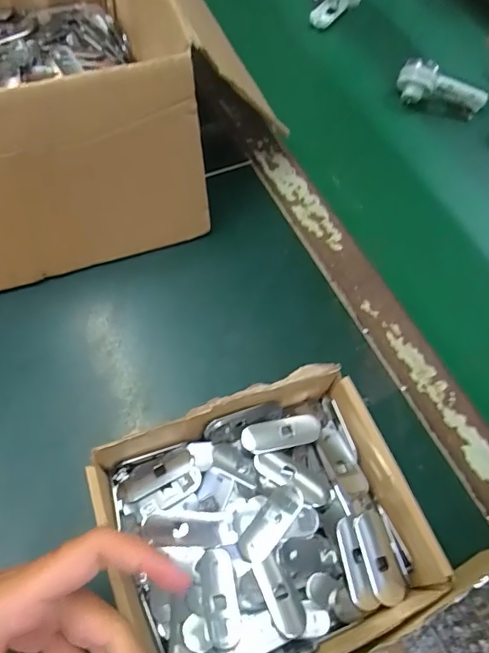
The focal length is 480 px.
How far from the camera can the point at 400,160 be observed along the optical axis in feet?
1.884

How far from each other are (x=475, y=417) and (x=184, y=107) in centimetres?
30.2

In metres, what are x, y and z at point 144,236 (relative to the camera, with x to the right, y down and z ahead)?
(-0.081, -0.072, 0.388)

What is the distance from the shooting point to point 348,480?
0.979 feet

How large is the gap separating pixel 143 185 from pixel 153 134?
0.118 feet

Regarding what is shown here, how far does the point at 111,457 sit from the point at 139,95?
23.4cm

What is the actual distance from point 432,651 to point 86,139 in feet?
1.260

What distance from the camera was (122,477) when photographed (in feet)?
0.974

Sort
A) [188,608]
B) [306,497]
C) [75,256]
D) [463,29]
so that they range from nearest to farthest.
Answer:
[188,608]
[306,497]
[75,256]
[463,29]

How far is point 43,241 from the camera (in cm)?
36.0

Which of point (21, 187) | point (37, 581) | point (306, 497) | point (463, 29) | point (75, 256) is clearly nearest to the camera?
point (37, 581)

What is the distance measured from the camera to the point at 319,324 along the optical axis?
1.269ft

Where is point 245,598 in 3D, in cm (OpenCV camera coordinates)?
(0.1, 15.4, 26.4)

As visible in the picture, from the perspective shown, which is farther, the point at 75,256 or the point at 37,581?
the point at 75,256

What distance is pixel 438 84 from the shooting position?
1.711 ft

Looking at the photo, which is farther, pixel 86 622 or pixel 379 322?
pixel 379 322

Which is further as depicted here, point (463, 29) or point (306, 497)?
point (463, 29)

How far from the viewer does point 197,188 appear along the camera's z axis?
14.91 inches

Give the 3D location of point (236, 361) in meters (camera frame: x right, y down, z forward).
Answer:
(-0.006, 0.027, 0.365)

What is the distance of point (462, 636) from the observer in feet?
0.920

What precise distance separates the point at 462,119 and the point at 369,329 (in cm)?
30.5

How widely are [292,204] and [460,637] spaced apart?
0.346 meters

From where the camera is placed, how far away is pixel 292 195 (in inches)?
17.65
